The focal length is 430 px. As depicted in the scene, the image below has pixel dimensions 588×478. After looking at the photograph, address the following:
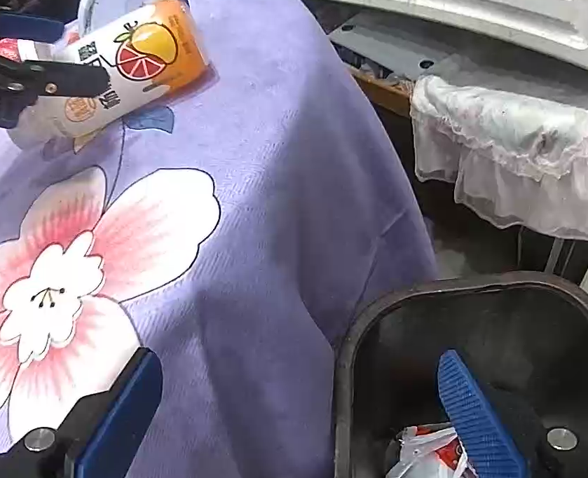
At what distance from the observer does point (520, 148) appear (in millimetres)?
557

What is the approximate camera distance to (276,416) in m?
0.20

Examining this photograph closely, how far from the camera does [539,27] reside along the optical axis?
445mm

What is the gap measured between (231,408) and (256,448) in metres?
0.03

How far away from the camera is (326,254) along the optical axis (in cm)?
27.7

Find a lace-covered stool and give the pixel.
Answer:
[517, 136]

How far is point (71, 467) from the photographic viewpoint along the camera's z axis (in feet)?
0.22

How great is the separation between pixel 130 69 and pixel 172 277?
5.66 inches

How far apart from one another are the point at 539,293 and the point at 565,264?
489mm

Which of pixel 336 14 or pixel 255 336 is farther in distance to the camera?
pixel 336 14

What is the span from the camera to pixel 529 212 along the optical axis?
0.61 metres

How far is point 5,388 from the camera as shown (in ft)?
0.46

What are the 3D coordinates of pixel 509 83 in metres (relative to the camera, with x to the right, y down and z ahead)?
(0.348, -0.252, 0.601)

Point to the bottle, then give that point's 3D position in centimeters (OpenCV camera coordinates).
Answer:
(132, 66), at (-9.6, -10.2, 22.8)

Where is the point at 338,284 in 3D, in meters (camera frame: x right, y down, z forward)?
(0.032, 0.033, 0.312)

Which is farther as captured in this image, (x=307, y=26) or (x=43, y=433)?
(x=307, y=26)

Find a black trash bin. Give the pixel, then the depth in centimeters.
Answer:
[482,304], 32.1 centimeters

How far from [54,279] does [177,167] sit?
8.1 cm

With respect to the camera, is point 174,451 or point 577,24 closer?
point 174,451

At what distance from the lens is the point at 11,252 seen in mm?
200
